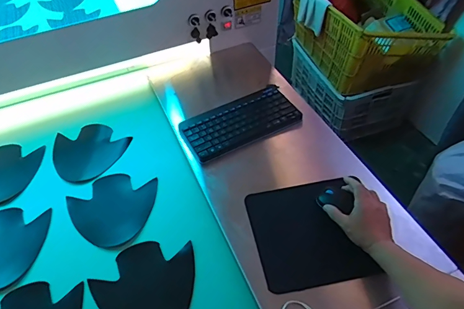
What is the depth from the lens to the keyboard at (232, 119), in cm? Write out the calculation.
Edges: (187, 145), (291, 102)
Physical span across the line of sight ≈ 27.4 cm
Span in pixels = √((291 − 187)² + (145 − 102)²) = 113 px
Focal length ≈ 370 px
Distance = focal length × physical span / span in pixels = 370 × 27.4 / 113 = 89.7 cm
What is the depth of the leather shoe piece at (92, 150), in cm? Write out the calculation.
Edges: (53, 162), (132, 139)
Physical span across the line of sight ≈ 20.6 cm
Span in pixels = √((132 − 53)² + (162 − 139)²) = 82 px
Distance = focal length × physical span / span in pixels = 370 × 20.6 / 82 = 93.0 cm
